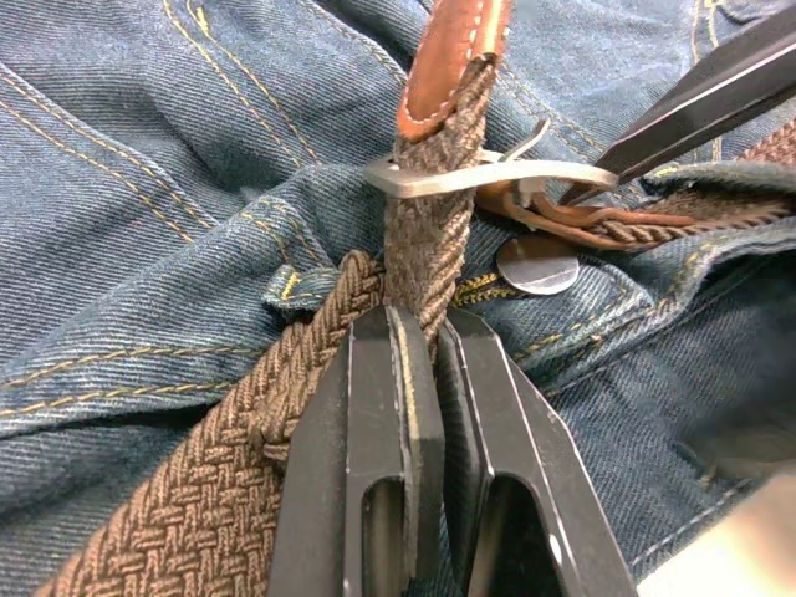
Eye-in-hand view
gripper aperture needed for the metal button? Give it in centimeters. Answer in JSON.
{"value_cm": 1.8}
